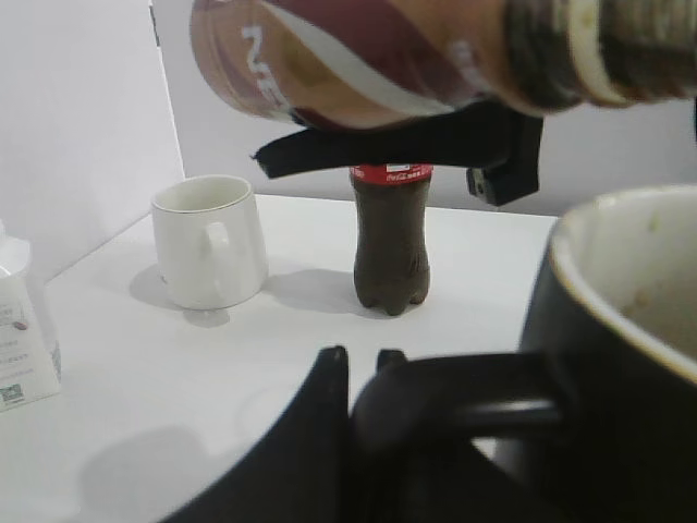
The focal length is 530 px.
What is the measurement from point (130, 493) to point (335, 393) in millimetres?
254

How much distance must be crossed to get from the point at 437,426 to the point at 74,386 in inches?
14.51

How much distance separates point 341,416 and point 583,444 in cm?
3.6

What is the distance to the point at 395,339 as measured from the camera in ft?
1.320

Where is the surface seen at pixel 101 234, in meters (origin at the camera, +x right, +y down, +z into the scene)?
(-0.261, -0.009, 0.570)

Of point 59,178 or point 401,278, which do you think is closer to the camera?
point 401,278

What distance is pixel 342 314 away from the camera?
1.423 feet

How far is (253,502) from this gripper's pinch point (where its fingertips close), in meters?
0.058

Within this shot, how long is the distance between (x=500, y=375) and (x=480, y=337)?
341 millimetres

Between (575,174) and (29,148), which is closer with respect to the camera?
(29,148)

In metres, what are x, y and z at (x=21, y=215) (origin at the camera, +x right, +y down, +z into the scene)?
(-0.285, -0.024, 0.471)

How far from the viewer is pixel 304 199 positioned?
26.02 inches

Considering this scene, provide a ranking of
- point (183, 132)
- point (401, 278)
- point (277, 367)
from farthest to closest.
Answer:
point (183, 132)
point (401, 278)
point (277, 367)

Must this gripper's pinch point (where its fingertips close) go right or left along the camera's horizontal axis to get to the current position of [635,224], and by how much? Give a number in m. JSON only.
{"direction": "right", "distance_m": 0.056}

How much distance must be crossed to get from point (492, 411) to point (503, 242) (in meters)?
0.486

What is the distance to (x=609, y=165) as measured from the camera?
0.578m

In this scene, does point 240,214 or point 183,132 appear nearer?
point 240,214

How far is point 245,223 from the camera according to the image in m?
0.444

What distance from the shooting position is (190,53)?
639mm

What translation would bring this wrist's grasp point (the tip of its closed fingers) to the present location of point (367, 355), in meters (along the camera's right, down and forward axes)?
(0.011, 0.050, 0.267)

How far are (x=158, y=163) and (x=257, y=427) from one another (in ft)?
1.403

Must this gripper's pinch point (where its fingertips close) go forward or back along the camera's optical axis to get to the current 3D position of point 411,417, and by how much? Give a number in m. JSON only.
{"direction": "back", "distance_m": 0.050}

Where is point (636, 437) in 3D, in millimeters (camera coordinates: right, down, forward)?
(34, 23, 65)

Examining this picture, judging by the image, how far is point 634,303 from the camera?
0.115 metres

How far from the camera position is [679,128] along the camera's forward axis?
1.784 feet

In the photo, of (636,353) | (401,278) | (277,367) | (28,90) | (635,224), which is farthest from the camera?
(28,90)

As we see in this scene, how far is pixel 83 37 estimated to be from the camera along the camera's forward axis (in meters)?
0.527
